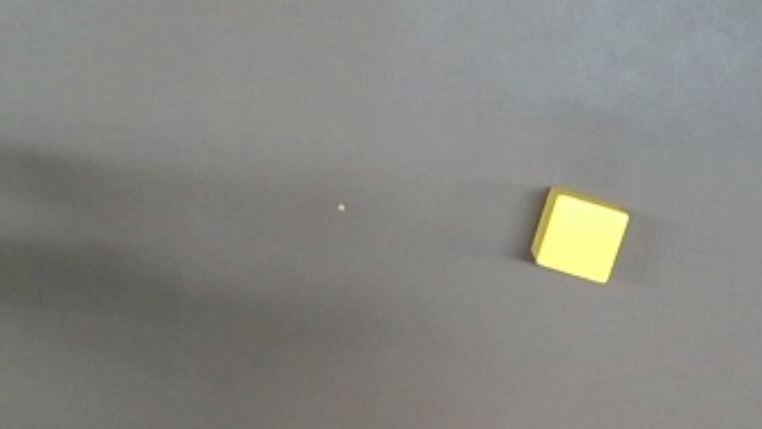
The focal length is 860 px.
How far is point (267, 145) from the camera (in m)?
0.607
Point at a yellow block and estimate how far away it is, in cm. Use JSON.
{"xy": [578, 232], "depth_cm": 56.6}
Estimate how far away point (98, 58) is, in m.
0.597
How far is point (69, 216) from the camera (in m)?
0.622
